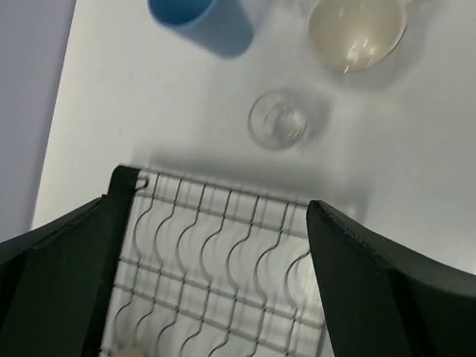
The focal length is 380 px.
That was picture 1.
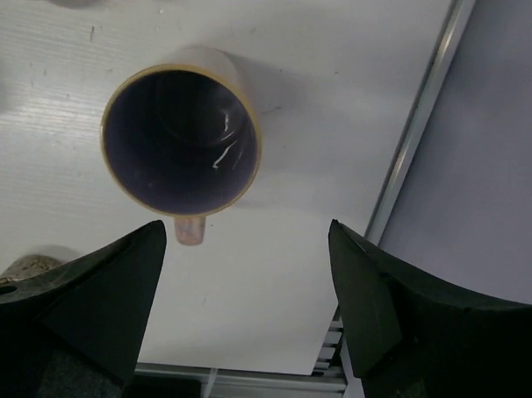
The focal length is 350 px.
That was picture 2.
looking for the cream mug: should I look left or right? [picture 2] left
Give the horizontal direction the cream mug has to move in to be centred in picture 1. left
